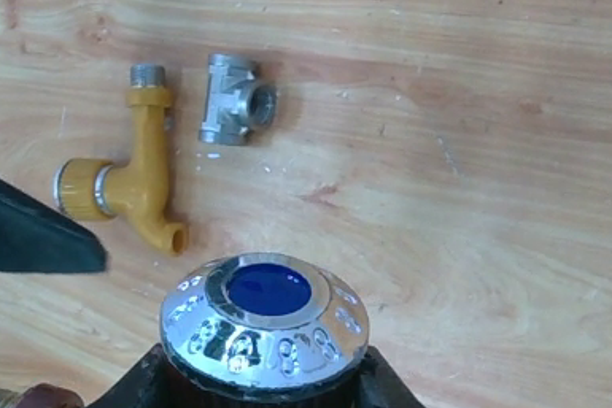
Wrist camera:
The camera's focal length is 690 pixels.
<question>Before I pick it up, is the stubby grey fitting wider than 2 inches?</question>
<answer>No.</answer>
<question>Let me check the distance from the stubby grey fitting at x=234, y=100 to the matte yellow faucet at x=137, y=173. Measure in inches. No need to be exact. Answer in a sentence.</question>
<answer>The vector from the stubby grey fitting to the matte yellow faucet has a length of 3 inches.</answer>
